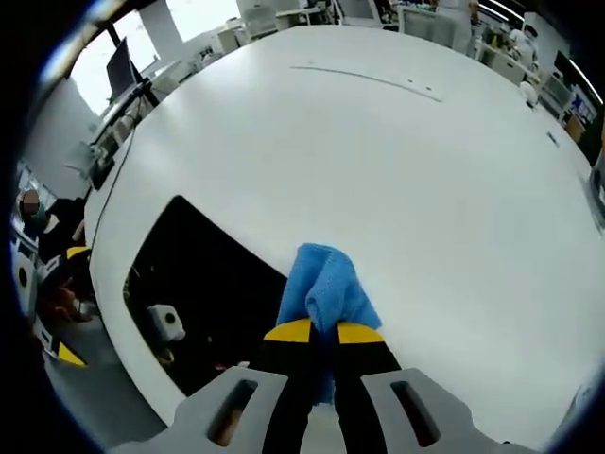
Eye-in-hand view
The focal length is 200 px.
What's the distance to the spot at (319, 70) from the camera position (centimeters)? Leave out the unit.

28.2

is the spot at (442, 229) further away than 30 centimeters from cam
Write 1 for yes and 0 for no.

0

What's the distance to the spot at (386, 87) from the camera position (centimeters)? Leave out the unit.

23.7

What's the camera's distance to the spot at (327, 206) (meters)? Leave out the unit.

0.168

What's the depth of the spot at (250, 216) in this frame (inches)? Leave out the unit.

6.8

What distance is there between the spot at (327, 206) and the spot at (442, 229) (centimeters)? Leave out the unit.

10.3

